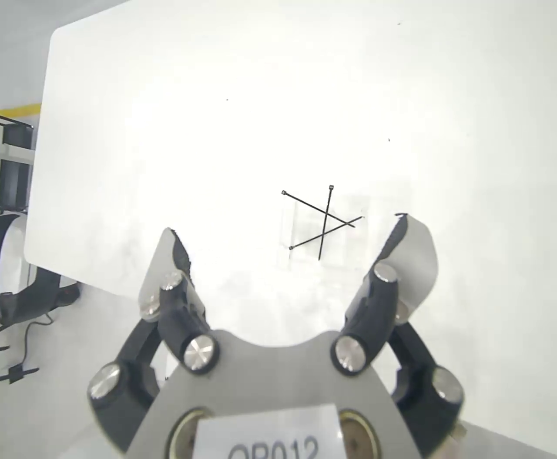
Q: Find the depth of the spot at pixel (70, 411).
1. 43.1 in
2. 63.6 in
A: 2
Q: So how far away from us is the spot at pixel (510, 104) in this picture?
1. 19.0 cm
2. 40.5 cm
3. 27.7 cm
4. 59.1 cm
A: 1
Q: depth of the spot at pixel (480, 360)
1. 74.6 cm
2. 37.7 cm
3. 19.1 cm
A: 3
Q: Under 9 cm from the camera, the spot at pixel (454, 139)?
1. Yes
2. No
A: 2
